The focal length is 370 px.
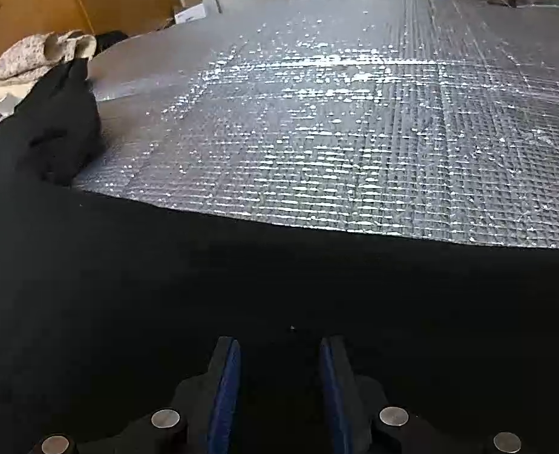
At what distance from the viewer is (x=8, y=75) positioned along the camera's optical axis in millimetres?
802

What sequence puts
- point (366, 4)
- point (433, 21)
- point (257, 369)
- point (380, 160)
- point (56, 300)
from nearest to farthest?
1. point (257, 369)
2. point (56, 300)
3. point (380, 160)
4. point (433, 21)
5. point (366, 4)

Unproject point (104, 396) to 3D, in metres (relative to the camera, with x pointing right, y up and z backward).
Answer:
(-0.069, -0.066, -0.125)

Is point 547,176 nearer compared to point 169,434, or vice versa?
point 169,434

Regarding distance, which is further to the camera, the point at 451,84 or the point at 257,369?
the point at 451,84

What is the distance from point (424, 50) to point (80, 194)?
0.303 metres

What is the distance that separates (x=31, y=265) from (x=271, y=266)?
0.142 m

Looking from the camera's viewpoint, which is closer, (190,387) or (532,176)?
(190,387)

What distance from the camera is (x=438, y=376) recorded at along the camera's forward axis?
10.9cm

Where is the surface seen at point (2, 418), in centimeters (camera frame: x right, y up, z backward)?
(-12.8, -8.5, -11.9)

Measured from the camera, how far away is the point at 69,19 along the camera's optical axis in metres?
0.959

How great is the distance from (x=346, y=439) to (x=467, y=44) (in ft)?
1.169

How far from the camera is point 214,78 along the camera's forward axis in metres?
0.328

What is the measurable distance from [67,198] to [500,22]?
0.476 m

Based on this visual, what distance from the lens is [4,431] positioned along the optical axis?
0.376ft

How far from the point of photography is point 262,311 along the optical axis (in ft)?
0.463

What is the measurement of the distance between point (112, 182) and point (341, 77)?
19.1 centimetres

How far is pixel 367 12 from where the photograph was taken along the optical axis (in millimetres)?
410

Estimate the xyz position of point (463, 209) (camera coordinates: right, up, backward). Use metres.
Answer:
(0.087, 0.009, -0.162)

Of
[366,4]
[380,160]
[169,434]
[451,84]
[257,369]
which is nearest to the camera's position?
[169,434]

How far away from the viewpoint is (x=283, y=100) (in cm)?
26.7

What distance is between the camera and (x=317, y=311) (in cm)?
13.6

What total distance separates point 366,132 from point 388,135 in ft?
0.045
